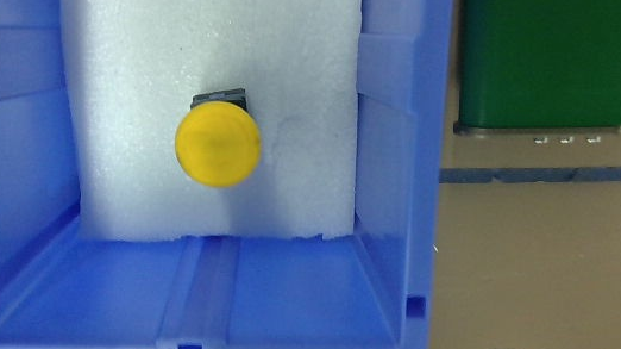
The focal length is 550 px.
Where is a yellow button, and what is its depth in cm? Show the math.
Pixel: (218, 136)
Endpoints: (217, 101), (217, 186)
Apparent size = 186 − 101 = 85 px
True size ≈ 3.9 cm
Distance = focal length × true size / apparent size = 550 × 3.9 / 85 = 25.2 cm
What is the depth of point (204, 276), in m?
0.302
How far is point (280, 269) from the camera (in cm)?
31.0
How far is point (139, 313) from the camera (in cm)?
26.5
